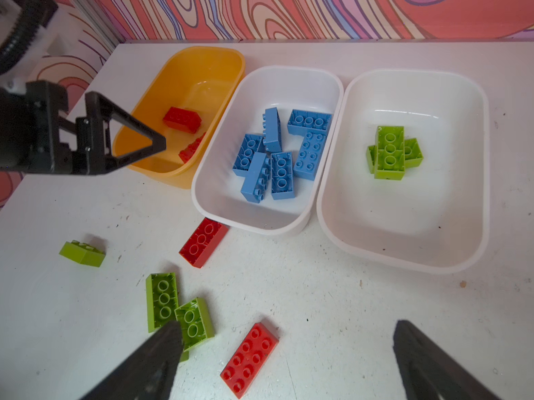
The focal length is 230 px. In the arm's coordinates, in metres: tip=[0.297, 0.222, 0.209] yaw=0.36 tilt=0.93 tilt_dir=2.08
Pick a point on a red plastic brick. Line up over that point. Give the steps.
Red plastic brick: at (260, 342)
Spot straight below the gripper: (317, 324)
Error right in the image ≈ -0.065 m
Error up in the image ≈ -0.015 m
Image right, in the arm's axes = (cos(yaw), sin(yaw)) = (cos(0.36), sin(0.36)) = (0.936, 0.352)
Image up, in the arm's axes = (-sin(yaw), cos(yaw)) = (-0.352, 0.936)
Move = error right × image right + error up × image up = -0.065 × (0.936, 0.352) + (-0.015) × (-0.352, 0.936) = (-0.056, -0.037) m
Target = tip + move = (0.297, 0.222) + (-0.056, -0.037) = (0.241, 0.185) m
Length of the move = √((-0.056)² + (-0.037)²) = 0.067 m
Lined up before the move (within 0.02 m)? 0.067 ≥ 0.02, so no
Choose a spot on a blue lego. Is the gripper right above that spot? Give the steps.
Blue lego: at (255, 181)
Spot straight below the gripper: (317, 324)
Error right in the image ≈ -0.071 m
Error up in the image ≈ 0.168 m
Image right, in the arm's axes = (cos(yaw), sin(yaw)) = (cos(0.36), sin(0.36)) = (0.936, 0.352)
Image up, in the arm's axes = (-sin(yaw), cos(yaw)) = (-0.352, 0.936)
Move = error right × image right + error up × image up = -0.071 × (0.936, 0.352) + 0.168 × (-0.352, 0.936) = (-0.126, 0.132) m
Target = tip + move = (0.297, 0.222) + (-0.126, 0.132) = (0.171, 0.354) m
Length of the move = √((-0.126)² + 0.132²) = 0.182 m
Lined up (within 0.02 m)? 0.182 ≥ 0.02, so no
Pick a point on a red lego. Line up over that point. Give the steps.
Red lego: at (180, 119)
Spot straight below the gripper: (317, 324)
Error right in the image ≈ -0.218 m
Error up in the image ≈ 0.310 m
Image right, in the arm's axes = (cos(yaw), sin(yaw)) = (cos(0.36), sin(0.36)) = (0.936, 0.352)
Image up, in the arm's axes = (-sin(yaw), cos(yaw)) = (-0.352, 0.936)
Move = error right × image right + error up × image up = -0.218 × (0.936, 0.352) + 0.310 × (-0.352, 0.936) = (-0.313, 0.213) m
Target = tip + move = (0.297, 0.222) + (-0.313, 0.213) = (-0.016, 0.435) m
Length of the move = √((-0.313)² + 0.213²) = 0.379 m
Lined up before the move (within 0.02 m)? 0.379 ≥ 0.02, so no
